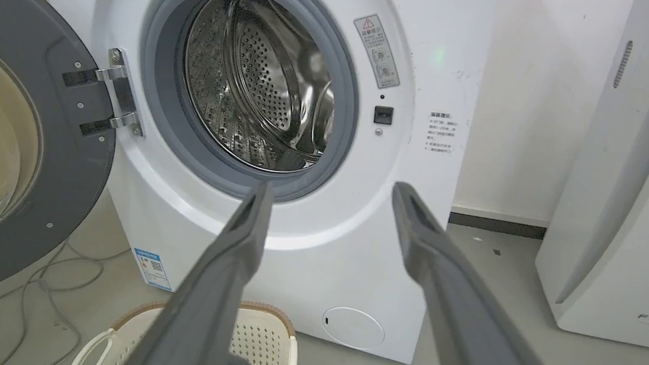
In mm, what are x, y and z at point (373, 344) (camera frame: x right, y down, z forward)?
(89, 293, 553)

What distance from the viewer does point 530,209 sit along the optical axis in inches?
33.39

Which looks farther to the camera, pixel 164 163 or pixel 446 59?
pixel 164 163

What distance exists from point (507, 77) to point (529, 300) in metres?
0.532

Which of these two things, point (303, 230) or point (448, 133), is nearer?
point (448, 133)

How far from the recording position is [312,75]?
2.419 ft

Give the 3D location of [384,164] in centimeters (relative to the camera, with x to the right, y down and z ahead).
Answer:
(7.8, -2.4, 39.7)

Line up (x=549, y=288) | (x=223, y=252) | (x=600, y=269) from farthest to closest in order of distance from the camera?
(x=549, y=288), (x=600, y=269), (x=223, y=252)

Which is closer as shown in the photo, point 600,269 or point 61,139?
point 61,139

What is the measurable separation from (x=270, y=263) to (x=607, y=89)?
0.681 meters

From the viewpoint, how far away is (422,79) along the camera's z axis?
31.7cm

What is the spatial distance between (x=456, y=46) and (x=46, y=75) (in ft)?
1.666

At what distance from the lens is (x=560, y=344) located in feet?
1.986

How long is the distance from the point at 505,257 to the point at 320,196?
2.150 feet

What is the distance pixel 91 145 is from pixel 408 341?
0.600 metres

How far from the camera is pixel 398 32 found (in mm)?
313

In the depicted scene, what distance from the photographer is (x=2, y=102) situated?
0.355m

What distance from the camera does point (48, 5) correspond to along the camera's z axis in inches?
14.38

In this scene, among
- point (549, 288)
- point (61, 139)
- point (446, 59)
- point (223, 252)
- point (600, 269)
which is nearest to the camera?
point (223, 252)

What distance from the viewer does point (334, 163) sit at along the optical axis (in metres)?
0.420

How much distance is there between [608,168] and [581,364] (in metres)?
0.383

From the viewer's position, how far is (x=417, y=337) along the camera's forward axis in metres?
0.512

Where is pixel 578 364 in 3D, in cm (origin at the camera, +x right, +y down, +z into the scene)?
(49.0, 35.3, 56.7)
